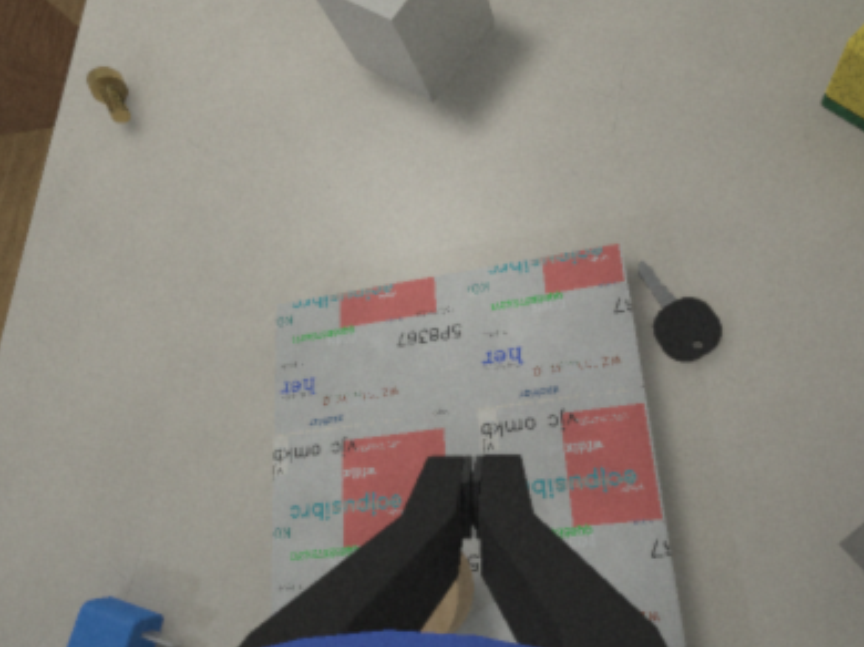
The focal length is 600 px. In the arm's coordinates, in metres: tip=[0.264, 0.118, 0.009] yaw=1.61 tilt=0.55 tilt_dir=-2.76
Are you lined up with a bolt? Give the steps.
Bolt: at (109, 91)
Where the gripper would land: (529, 490)
Offset right in the picture ≈ -0.235 m
Offset up in the picture ≈ 0.228 m
Picture right, in the arm's axes = (cos(yaw), sin(yaw)) = (cos(1.61), sin(1.61)) = (-0.039, 0.999)
Picture up, in the arm's axes = (-sin(yaw), cos(yaw)) = (-0.999, -0.039)
Move = offset right · picture right + offset up · picture up = -0.235 · (-0.039, 0.999) + 0.228 · (-0.999, -0.039) = (-0.219, -0.244) m
Goal = tip + move = (0.264, 0.118) + (-0.219, -0.244) = (0.045, -0.126) m
Distance to move = √((-0.219)² + (-0.244)²) = 0.328 m
Lined up (within 0.02 m)? 0.328 ≥ 0.02, so no
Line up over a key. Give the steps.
Key: at (681, 322)
Where the gripper would land: (529, 490)
Offset right in the picture ≈ 0.063 m
Offset up in the picture ≈ 0.066 m
Picture right, in the arm's axes = (cos(yaw), sin(yaw)) = (cos(1.61), sin(1.61)) = (-0.039, 0.999)
Picture up, in the arm's axes = (-sin(yaw), cos(yaw)) = (-0.999, -0.039)
Move = offset right · picture right + offset up · picture up = 0.063 · (-0.039, 0.999) + 0.066 · (-0.999, -0.039) = (-0.068, 0.060) m
Goal = tip + move = (0.264, 0.118) + (-0.068, 0.060) = (0.196, 0.178) m
Distance to move = √((-0.068)² + 0.060²) = 0.091 m
Lined up to begin with (within 0.02 m)? 0.091 ≥ 0.02, so no
